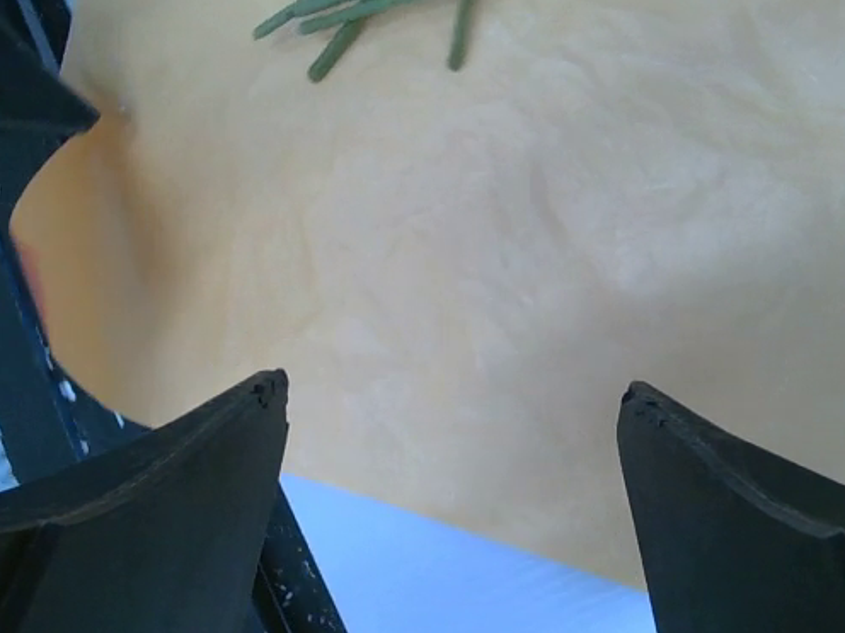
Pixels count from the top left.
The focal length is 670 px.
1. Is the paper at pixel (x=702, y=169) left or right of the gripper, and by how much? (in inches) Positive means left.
-3.4
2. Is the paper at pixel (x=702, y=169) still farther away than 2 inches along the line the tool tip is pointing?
Yes.
